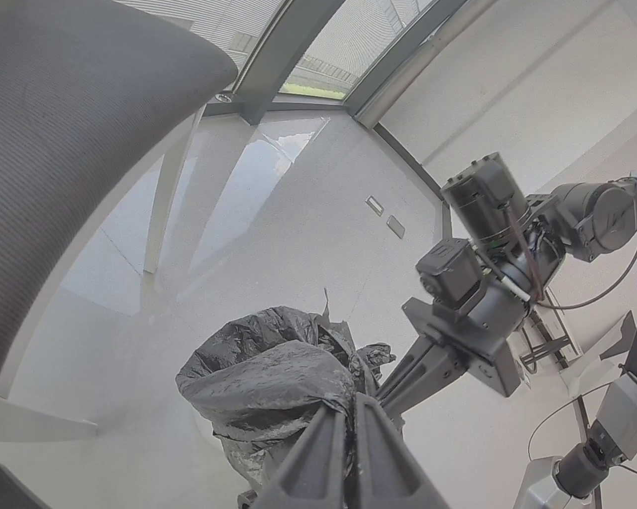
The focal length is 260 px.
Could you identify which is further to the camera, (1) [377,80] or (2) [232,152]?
(1) [377,80]

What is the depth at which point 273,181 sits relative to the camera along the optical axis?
929 millimetres

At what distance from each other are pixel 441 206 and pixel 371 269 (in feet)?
5.536

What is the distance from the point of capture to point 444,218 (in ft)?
6.687

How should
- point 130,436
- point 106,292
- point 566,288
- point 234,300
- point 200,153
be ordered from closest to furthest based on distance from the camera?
point 130,436 → point 106,292 → point 234,300 → point 200,153 → point 566,288

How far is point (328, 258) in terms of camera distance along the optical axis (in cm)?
87.0

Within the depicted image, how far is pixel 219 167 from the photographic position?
79.9 cm

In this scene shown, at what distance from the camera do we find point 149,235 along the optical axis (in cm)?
41.0

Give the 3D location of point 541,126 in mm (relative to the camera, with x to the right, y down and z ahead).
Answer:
(1968, -1186, 1672)

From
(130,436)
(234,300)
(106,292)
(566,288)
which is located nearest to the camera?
(130,436)

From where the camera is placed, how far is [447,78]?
6.218ft

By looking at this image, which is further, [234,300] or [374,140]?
[374,140]

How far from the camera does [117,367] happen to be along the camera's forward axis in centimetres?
36.5

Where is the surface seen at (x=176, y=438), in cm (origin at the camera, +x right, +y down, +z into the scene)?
(-25.0, 31.1, 35.4)

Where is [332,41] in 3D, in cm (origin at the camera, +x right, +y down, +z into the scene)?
(5.4, -126.0, 127.0)

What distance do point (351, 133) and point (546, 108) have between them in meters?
1.822

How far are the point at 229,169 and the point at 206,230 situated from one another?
0.281m

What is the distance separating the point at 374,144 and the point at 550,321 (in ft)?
9.117

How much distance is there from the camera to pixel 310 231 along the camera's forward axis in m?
0.897

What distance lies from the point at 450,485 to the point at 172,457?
854 mm

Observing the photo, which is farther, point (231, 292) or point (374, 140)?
point (374, 140)

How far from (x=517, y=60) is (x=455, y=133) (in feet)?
3.054

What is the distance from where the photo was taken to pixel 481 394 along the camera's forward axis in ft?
3.253
